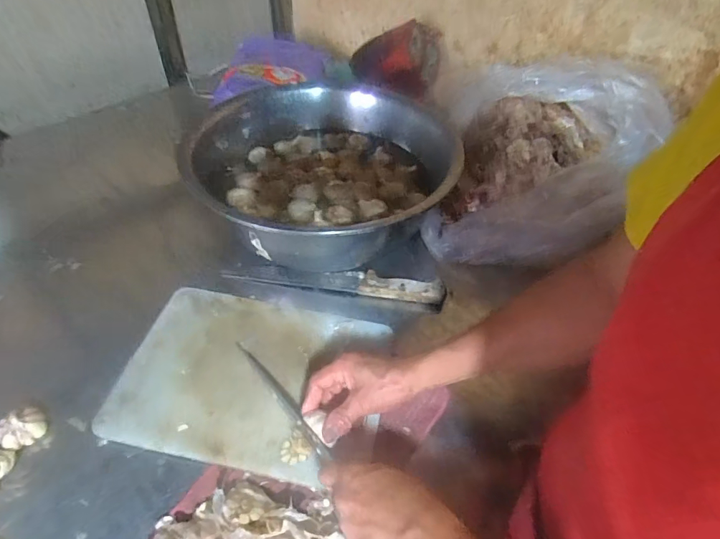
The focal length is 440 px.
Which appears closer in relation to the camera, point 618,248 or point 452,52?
point 618,248

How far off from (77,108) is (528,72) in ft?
3.50

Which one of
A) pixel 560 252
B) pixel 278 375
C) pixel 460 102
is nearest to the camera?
pixel 278 375

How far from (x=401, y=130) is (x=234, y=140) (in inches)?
12.77

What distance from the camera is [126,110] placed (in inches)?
40.75

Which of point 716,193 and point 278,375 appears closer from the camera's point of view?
point 716,193

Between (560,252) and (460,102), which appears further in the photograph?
(460,102)

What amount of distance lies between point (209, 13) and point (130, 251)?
3.533 feet

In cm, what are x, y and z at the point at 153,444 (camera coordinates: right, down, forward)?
(-24.8, 21.1, 52.7)

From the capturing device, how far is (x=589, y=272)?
1.404ft

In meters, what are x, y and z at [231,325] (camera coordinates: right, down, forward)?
(-0.185, 0.081, 0.627)

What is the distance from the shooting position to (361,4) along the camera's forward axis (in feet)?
4.00

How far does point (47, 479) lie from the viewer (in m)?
0.50

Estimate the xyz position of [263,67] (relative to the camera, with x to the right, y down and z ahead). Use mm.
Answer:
(-247, -518, 1118)

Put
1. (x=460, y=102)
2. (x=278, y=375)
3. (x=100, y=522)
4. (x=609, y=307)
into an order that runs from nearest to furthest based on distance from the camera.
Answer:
1. (x=609, y=307)
2. (x=100, y=522)
3. (x=278, y=375)
4. (x=460, y=102)

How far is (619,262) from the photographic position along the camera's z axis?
16.25 inches

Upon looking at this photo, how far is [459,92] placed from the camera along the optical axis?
0.80m

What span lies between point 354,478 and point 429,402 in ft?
0.56

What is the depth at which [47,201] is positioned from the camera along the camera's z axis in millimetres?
852

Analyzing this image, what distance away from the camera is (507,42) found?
38.09 inches

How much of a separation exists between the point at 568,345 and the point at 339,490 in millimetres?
270

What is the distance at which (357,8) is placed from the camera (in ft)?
4.04

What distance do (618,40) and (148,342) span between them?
984 mm
